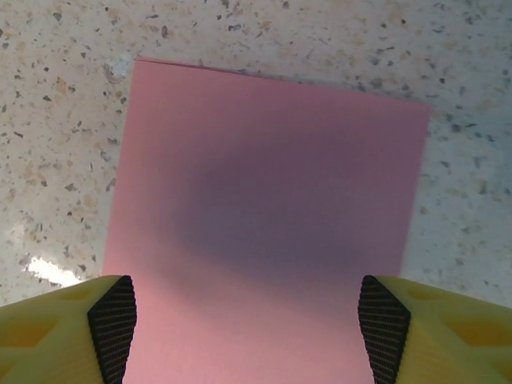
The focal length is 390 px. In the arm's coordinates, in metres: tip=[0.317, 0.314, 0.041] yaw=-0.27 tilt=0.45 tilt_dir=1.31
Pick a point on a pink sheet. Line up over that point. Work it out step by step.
Pink sheet: at (265, 192)
Where the gripper would land: (247, 257)
Offset right in the image ≈ 0.006 m
Offset up in the image ≈ 0.021 m
Image right, in the arm's axes = (cos(yaw), sin(yaw)) = (cos(-0.27), sin(-0.27)) = (0.964, -0.267)
Image up, in the arm's axes = (-sin(yaw), cos(yaw)) = (0.267, 0.964)
Move = offset right * image right + offset up * image up = 0.006 * (0.964, -0.267) + 0.021 * (0.267, 0.964) = (0.011, 0.019) m
Target = tip + move = (0.317, 0.314) + (0.011, 0.019) = (0.328, 0.333) m
Length of the move = sqrt(0.011^2 + 0.019^2) = 0.022 m
Lined up before moving (within 0.02 m)? 0.022 >= 0.02, so no
